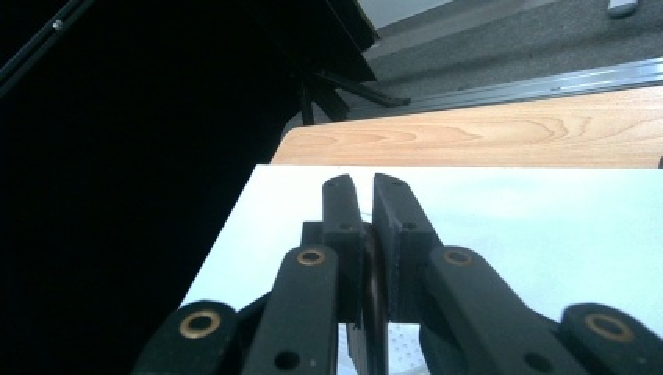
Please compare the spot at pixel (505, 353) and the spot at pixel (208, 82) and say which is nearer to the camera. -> The nearer to the camera, of the spot at pixel (505, 353) and the spot at pixel (208, 82), is the spot at pixel (505, 353).
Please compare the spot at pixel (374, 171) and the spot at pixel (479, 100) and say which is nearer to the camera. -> The nearer to the camera, of the spot at pixel (374, 171) and the spot at pixel (479, 100), is the spot at pixel (374, 171).
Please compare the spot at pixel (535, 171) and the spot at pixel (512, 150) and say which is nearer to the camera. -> The nearer to the camera, of the spot at pixel (535, 171) and the spot at pixel (512, 150), is the spot at pixel (535, 171).
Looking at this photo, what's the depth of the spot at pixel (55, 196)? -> The camera is separated from the spot at pixel (55, 196) by 0.887 metres.
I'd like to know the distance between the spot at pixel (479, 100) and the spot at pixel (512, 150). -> The spot at pixel (479, 100) and the spot at pixel (512, 150) are 0.957 metres apart.
